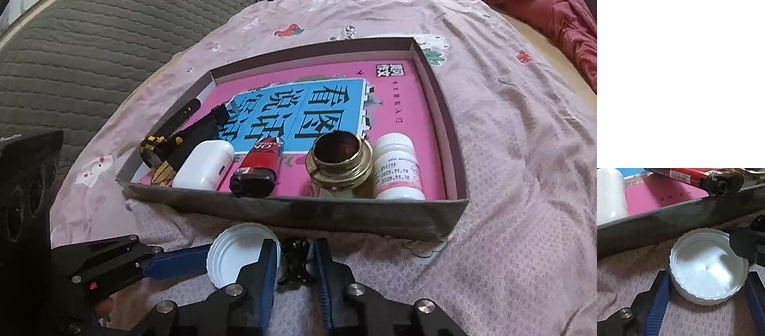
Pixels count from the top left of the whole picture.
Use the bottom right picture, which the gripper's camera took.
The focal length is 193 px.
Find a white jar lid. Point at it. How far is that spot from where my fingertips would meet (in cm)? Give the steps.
Where the fingertips would meet: pixel (709, 275), depth ≈ 13.1 cm
White jar lid: pixel (708, 265), depth ≈ 11.8 cm
Ahead = object depth - fingertip depth = 11.8 - 13.1 = -1.3 cm
Right of the fingertips ≈ 0.0 cm
Down from the fingertips ≈ -1.0 cm
Distance = √(ahead² + right² + down²) = √((-1.3)² + 0.0² + (-1.0)²) = 1.6 cm
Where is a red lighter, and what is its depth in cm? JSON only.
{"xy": [687, 174], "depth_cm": 10.6}
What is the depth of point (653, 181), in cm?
14.3
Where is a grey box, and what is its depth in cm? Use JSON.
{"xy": [638, 232], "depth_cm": 10.3}
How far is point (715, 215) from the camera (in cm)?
12.4
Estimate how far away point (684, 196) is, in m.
0.14
